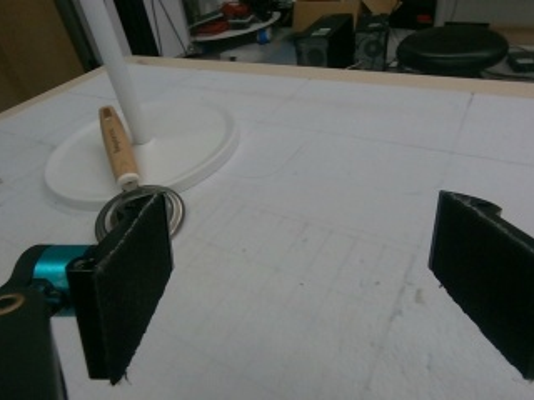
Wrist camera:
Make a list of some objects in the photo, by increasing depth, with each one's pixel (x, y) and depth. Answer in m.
- white round stand: [191, 140], 0.384 m
- black round stool: [459, 50], 1.056 m
- black speaker box: [327, 42], 1.650 m
- black speaker box: [371, 30], 1.682 m

